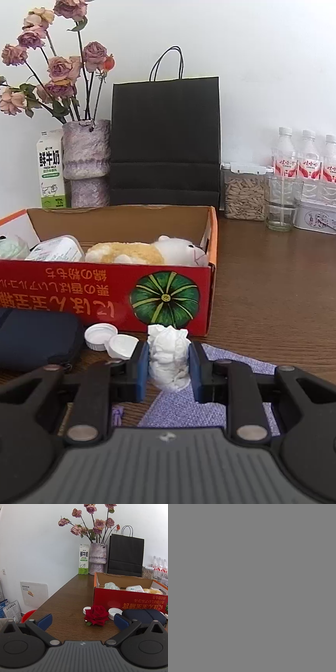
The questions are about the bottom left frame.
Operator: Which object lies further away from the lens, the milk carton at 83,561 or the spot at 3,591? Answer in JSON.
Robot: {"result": "spot at 3,591"}
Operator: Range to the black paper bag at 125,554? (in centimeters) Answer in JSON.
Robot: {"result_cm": 61.4}
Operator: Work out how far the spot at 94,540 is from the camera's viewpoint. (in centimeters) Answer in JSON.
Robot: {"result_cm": 65.3}
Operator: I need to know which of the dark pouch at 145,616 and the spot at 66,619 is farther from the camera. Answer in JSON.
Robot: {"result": "spot at 66,619"}
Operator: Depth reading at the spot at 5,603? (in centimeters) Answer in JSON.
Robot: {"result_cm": 110.2}
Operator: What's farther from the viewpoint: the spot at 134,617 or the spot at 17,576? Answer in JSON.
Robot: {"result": "spot at 17,576"}
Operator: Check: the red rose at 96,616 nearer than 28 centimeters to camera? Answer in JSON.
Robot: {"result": true}
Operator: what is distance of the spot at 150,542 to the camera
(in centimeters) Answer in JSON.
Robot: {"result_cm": 61.4}
